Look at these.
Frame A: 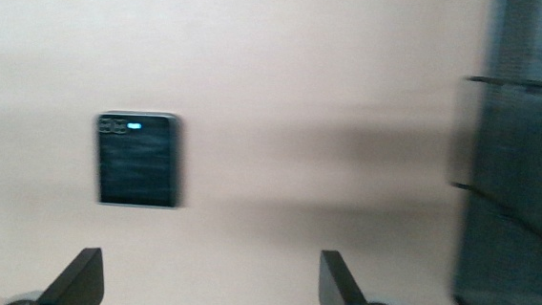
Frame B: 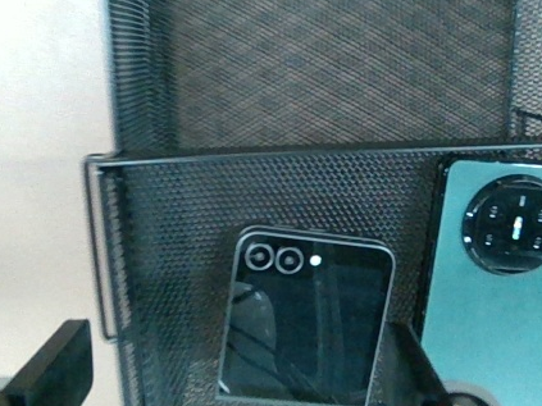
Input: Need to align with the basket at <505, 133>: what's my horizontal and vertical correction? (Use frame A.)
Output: Right by 225 mm; up by 38 mm.
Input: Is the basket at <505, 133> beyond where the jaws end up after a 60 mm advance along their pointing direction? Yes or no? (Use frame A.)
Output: Yes.
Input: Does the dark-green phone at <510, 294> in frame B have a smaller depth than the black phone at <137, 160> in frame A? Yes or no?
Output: Yes.
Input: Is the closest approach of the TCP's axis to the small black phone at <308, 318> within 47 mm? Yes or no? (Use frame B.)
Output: Yes.
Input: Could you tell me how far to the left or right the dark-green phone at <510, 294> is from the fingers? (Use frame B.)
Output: Right by 120 mm.
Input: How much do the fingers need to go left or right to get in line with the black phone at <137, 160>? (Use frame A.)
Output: Left by 78 mm.
